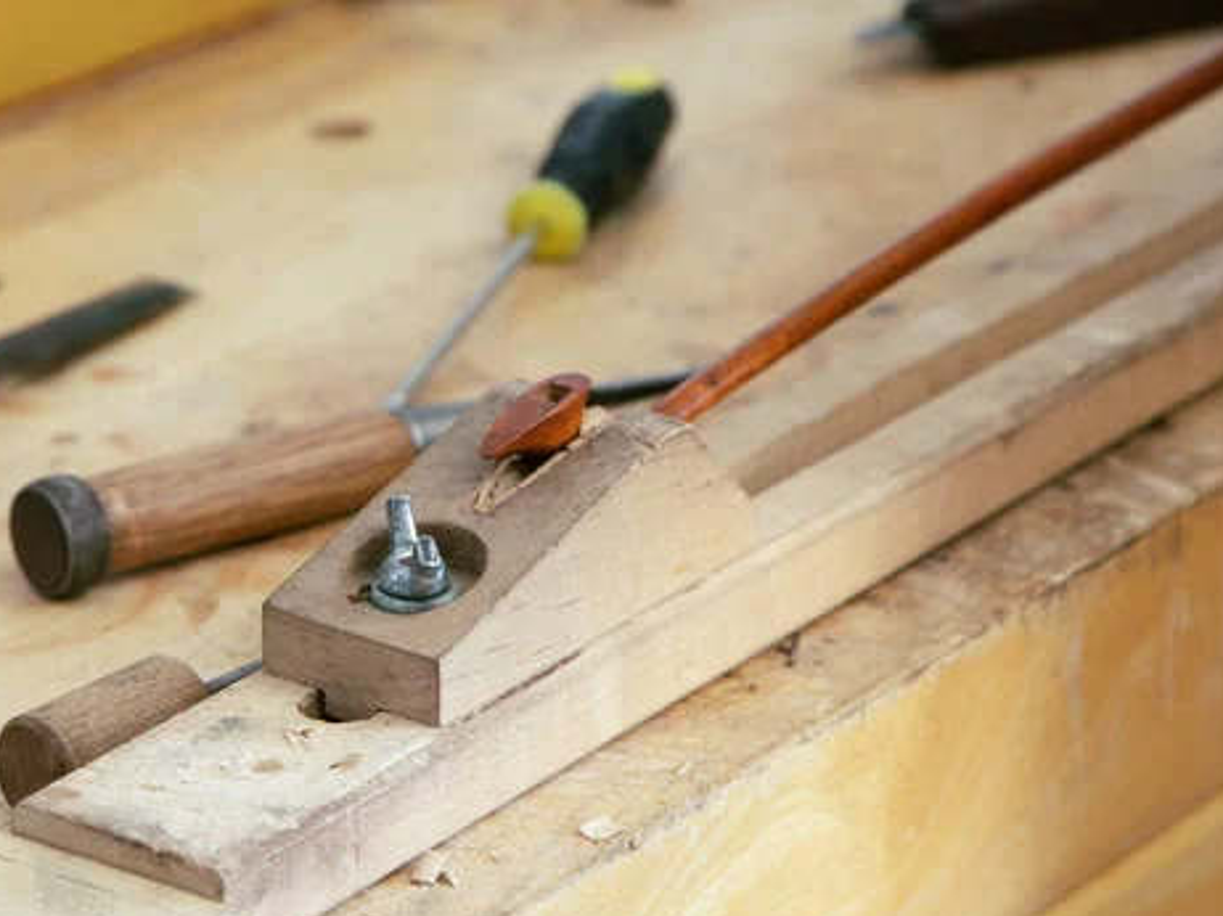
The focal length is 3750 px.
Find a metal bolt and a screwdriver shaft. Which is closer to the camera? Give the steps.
Metal bolt: pixel (411, 565), depth ~ 88.4 cm
Screwdriver shaft: pixel (461, 321), depth ~ 114.0 cm
Compare the depths: 88.4 < 114.0
Answer: metal bolt
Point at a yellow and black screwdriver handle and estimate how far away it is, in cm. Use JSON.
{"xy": [594, 162], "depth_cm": 121.8}
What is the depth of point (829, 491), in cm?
97.4
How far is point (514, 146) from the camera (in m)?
1.313
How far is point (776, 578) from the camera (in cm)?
95.0
